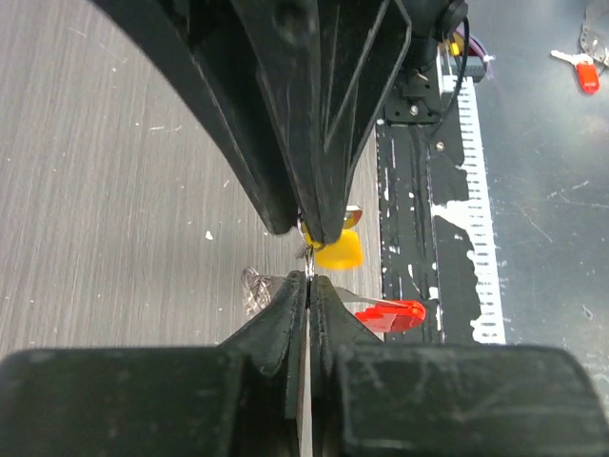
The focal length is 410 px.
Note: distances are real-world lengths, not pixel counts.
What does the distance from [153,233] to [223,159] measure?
117 millimetres

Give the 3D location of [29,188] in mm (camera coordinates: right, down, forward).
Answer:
(-319, -47, 478)

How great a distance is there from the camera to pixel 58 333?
16.92 inches

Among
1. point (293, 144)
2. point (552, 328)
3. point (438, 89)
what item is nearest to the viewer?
point (293, 144)

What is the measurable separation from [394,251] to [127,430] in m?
0.44

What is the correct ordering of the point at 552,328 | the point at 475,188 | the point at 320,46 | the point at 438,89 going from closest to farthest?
the point at 320,46 < the point at 552,328 < the point at 475,188 < the point at 438,89

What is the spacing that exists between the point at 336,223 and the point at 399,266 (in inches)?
12.97

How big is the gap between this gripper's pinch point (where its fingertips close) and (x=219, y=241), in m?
0.33

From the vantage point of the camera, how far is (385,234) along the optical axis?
462 mm

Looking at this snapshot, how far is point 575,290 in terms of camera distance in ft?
1.45

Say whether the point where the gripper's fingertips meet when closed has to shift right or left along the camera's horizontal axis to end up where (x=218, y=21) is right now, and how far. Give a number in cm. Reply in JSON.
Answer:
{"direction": "left", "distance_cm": 2.4}

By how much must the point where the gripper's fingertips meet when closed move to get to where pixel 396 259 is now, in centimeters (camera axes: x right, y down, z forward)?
(10.1, 1.5, 30.4)

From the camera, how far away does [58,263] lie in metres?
0.45

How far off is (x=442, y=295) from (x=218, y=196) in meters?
0.27

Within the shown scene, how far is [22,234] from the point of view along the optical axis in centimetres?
46.2

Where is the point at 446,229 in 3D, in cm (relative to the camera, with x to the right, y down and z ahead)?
(16.1, 0.2, 46.1)

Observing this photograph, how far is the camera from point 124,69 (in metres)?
0.53

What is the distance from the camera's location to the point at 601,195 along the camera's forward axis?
18.68 inches

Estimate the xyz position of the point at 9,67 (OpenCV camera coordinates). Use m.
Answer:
(-0.376, -0.206, 0.528)

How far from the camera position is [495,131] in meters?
0.50

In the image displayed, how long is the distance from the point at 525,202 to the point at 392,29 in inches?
16.10

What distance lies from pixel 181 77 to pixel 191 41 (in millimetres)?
12

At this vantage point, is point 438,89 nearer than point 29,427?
No

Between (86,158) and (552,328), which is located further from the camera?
(86,158)

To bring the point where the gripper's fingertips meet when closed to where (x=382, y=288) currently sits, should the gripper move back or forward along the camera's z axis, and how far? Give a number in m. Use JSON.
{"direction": "forward", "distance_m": 0.297}

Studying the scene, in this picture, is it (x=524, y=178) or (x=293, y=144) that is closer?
(x=293, y=144)

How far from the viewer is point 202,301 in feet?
1.44
